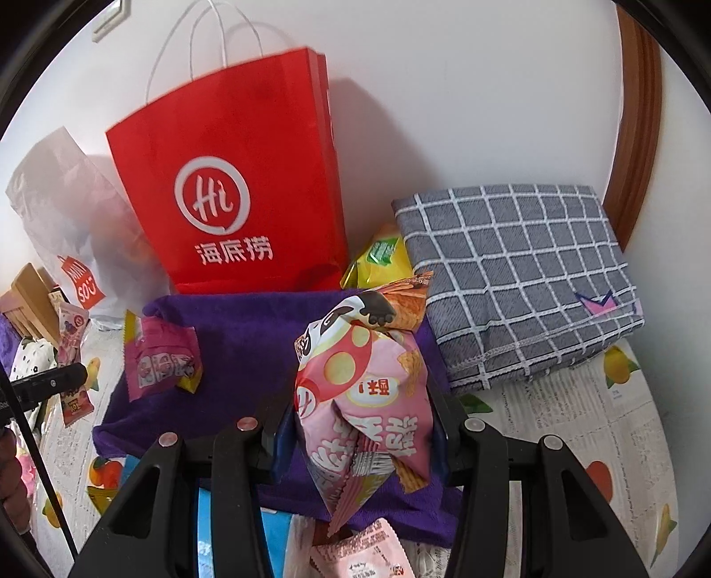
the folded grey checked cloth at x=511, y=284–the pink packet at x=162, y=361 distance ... 36.3 centimeters.
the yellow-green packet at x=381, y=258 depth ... 29.7 centimeters.
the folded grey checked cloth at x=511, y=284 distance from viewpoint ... 26.4 centimeters.
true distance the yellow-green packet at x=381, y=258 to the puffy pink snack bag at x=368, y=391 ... 23.3 centimeters.
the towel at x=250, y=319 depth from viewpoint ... 30.0 centimeters.
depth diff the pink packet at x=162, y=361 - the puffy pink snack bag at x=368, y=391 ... 12.8 centimeters.
